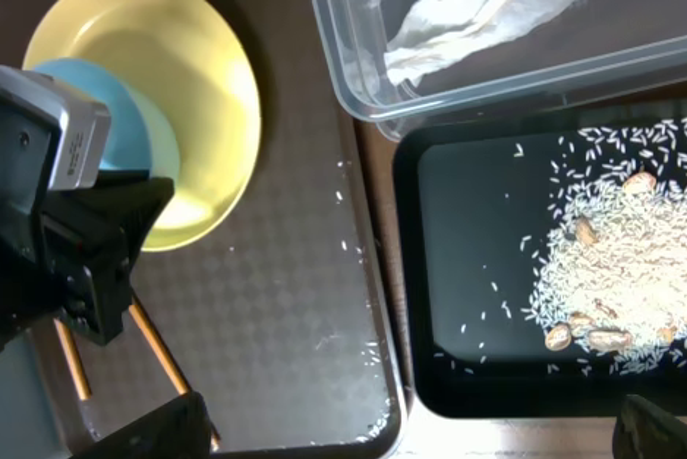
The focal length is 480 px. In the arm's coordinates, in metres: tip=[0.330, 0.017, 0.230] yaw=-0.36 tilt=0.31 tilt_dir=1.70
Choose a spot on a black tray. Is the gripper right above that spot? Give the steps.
Black tray: at (466, 222)
Where the gripper would land: (459, 260)
Offset right in the picture ≈ 0.004 m
Offset up in the picture ≈ 0.027 m
Picture right, in the arm's axes = (cos(yaw), sin(yaw)) = (cos(-0.36), sin(-0.36)) = (0.936, -0.352)
Picture up, in the arm's axes = (-sin(yaw), cos(yaw)) = (0.352, 0.936)
Move = offset right · picture right + offset up · picture up = 0.004 · (0.936, -0.352) + 0.027 · (0.352, 0.936) = (0.013, 0.024) m
Goal = tip + move = (0.330, 0.017) + (0.013, 0.024) = (0.343, 0.041) m
Length of the move = √(0.013² + 0.024²) = 0.027 m
Lined up (within 0.02 m)? 0.027 ≥ 0.02, so no
